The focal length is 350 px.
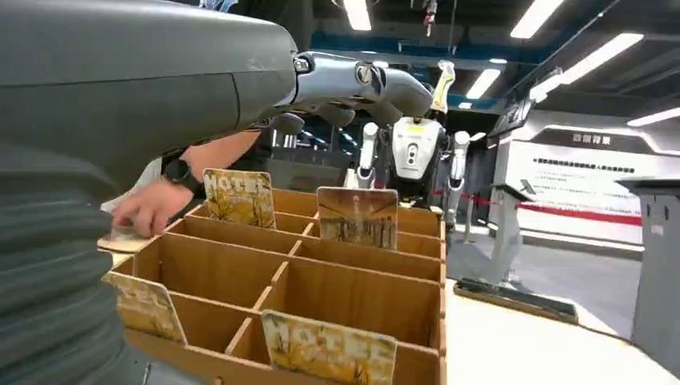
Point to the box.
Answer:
(353, 297)

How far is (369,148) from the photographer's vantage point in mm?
2095
